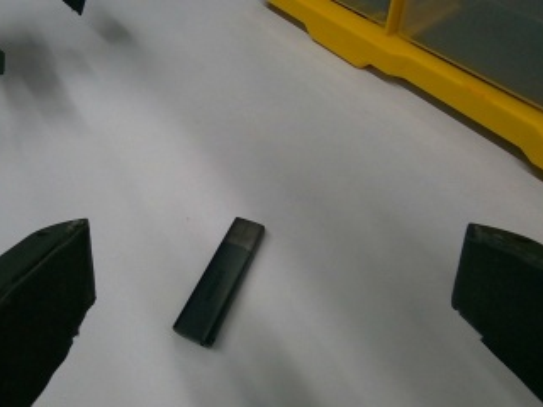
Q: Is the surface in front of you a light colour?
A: Yes, it's a pale grey-white.
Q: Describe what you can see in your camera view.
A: A small dark stick-shaped object with a greyish end lies on a pale surface between two black gripper fingers, with part of a yellow-framed, clear-panelled object at the top right and bits of something dark at the top left.
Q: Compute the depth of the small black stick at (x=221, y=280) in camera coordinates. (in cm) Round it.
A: 16 cm.
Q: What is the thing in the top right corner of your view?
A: It's part of a yellow-framed object with clear panels, perhaps a bin or case.
